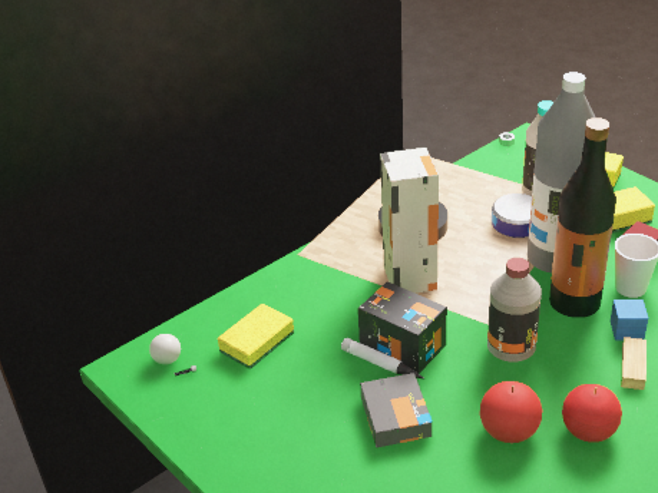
foreground pick, the bottle at (584, 230) vs point (101, 469): the bottle at (584, 230)
camera depth of the marker at (377, 357): 1.33m
the ball at (165, 348) depth from viewpoint: 1.34m
